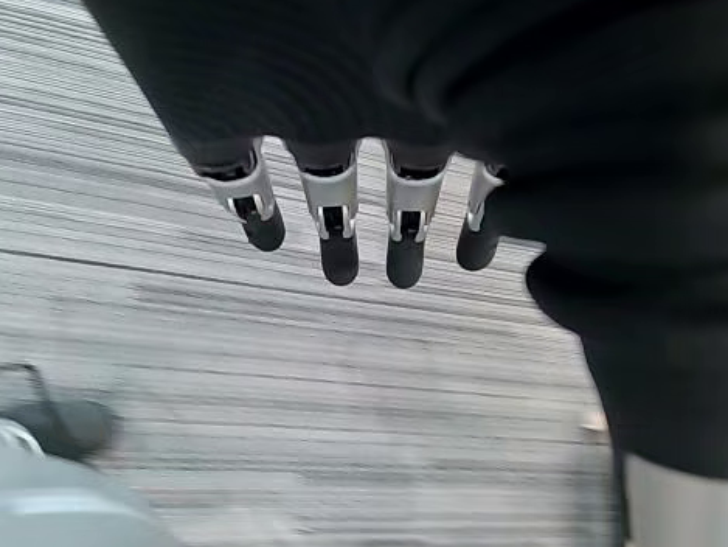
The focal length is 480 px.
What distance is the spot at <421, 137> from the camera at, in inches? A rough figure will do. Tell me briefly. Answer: The depth of the spot at <421, 137> is 3 inches.
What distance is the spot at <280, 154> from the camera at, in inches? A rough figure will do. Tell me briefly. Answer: The depth of the spot at <280, 154> is 23 inches.
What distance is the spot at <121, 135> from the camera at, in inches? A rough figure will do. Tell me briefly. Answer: The depth of the spot at <121, 135> is 21 inches.
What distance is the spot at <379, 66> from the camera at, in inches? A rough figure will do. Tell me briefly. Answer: The depth of the spot at <379, 66> is 3 inches.
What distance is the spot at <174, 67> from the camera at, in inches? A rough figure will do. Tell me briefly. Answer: The depth of the spot at <174, 67> is 3 inches.
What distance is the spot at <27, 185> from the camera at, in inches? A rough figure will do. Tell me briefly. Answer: The depth of the spot at <27, 185> is 20 inches.
